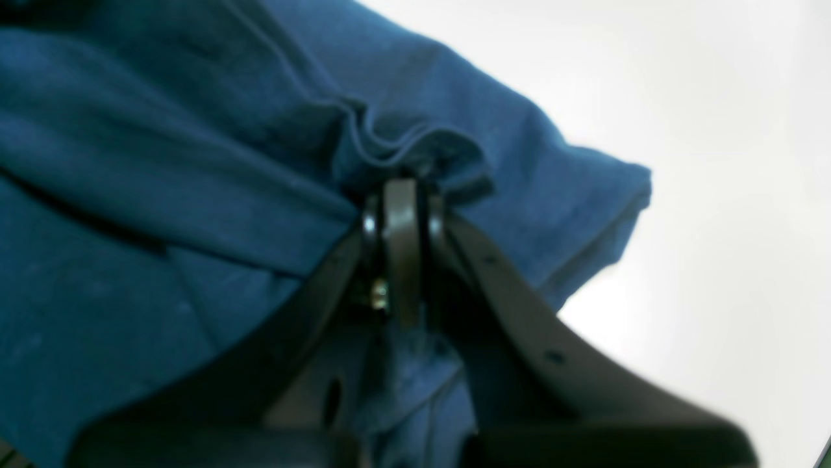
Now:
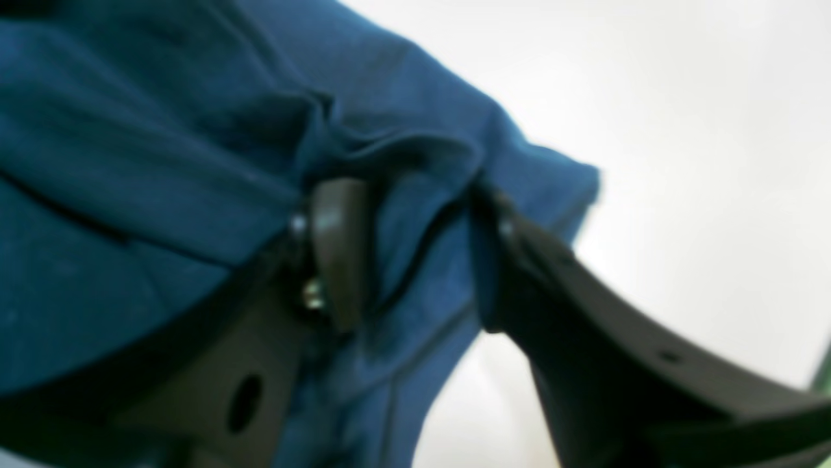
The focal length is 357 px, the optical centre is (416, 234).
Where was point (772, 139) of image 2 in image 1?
out of view
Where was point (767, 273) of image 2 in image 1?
out of view
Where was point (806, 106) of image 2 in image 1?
out of view
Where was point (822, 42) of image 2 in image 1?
out of view
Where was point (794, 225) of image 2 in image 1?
out of view
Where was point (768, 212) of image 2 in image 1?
out of view
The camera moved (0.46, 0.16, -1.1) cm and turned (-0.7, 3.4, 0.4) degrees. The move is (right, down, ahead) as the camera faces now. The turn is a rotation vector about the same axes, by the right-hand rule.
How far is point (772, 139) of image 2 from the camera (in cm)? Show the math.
In image 1: out of view, so can't triangulate
Depth by eye ≈ 15.3 cm
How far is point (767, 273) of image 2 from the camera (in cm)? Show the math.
In image 1: out of view, so can't triangulate
Depth by eye ≈ 16.6 cm
